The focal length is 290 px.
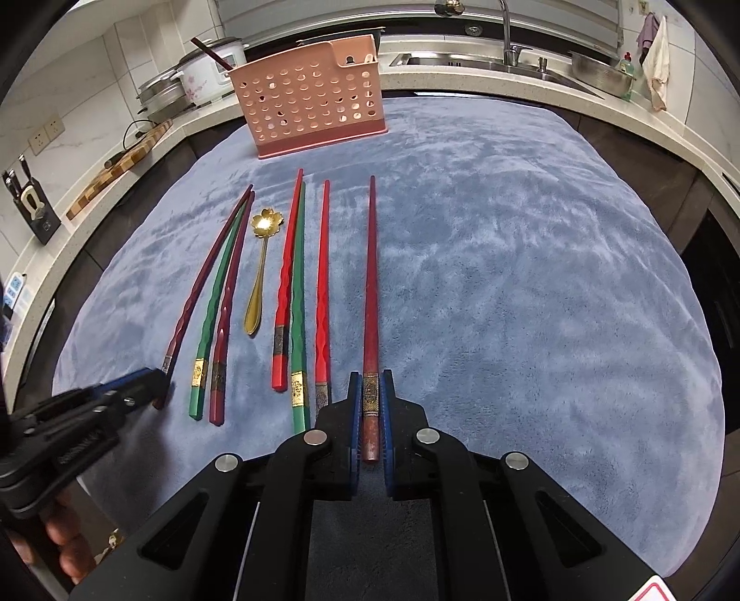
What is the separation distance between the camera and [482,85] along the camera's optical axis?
419 mm

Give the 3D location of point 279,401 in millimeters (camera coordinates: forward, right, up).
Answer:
(148, -51, -50)

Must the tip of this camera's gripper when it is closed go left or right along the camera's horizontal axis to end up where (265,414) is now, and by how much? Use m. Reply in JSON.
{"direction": "left", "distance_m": 0.060}

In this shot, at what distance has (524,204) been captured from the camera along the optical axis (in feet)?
0.678

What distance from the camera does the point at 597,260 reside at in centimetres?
16.3

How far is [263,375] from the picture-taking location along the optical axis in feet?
0.518

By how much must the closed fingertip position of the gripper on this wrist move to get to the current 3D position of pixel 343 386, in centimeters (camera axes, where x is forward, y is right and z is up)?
(1.9, -1.6, -0.4)

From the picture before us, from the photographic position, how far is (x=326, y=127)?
316 millimetres

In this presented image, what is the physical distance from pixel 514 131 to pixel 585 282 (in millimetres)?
269

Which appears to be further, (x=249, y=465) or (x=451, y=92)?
(x=451, y=92)

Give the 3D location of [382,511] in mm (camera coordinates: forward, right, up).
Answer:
(109, 5, -92)

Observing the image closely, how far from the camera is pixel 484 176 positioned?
23.0 cm

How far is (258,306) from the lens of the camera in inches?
7.33

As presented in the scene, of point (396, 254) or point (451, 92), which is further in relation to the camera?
point (451, 92)

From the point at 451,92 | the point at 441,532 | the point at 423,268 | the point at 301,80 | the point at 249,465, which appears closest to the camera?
the point at 441,532

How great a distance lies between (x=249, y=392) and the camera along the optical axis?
0.152m

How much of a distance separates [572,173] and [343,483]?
0.335 metres

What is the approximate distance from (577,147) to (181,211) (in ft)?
1.778

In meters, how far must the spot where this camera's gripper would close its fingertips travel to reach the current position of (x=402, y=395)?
0.020

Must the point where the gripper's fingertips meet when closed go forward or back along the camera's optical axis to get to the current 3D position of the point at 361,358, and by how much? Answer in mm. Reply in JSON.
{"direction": "forward", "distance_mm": 26}

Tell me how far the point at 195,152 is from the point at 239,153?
446mm

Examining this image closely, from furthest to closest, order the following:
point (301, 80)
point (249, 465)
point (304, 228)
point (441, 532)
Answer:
point (301, 80), point (304, 228), point (249, 465), point (441, 532)

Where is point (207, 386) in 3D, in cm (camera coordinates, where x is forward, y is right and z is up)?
(15.8, -10.5, -4.8)

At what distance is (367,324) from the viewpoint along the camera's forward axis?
0.163 meters

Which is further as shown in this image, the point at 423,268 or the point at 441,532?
the point at 423,268

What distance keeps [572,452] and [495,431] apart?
1.83 inches

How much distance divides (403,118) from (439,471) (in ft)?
1.443
